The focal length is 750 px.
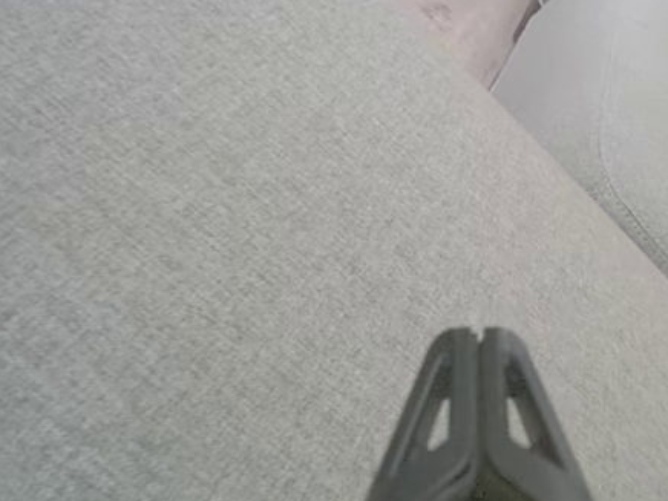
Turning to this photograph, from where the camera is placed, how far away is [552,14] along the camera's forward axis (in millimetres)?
1279

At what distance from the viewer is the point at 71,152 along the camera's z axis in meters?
0.191

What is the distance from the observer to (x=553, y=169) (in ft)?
1.326

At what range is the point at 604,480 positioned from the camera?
234mm

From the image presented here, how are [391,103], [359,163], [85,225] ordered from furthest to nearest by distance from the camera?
1. [391,103]
2. [359,163]
3. [85,225]

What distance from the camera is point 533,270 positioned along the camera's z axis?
292 mm

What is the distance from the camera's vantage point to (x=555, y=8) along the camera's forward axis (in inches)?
51.56

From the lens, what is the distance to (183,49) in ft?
0.794

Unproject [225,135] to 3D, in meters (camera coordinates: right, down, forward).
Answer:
(-0.030, -0.033, 0.227)

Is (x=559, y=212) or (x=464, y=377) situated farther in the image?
(x=559, y=212)

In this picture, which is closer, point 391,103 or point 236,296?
point 236,296

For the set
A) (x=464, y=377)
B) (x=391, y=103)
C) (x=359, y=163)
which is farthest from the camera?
(x=391, y=103)

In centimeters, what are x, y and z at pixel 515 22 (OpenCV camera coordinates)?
(45.4, -57.4, 185.8)

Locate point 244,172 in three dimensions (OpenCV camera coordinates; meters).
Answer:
(-0.024, -0.022, 0.222)

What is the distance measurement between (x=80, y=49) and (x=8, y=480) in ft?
0.395

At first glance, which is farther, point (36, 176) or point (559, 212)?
point (559, 212)

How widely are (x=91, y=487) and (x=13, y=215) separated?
0.061 metres

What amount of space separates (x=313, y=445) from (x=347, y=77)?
16.4 centimetres

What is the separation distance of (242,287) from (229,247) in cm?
1.2

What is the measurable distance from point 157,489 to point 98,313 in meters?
0.040

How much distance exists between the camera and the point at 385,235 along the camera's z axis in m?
0.243

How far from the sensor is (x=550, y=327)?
27.1 centimetres

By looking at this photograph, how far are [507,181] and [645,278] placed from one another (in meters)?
0.120
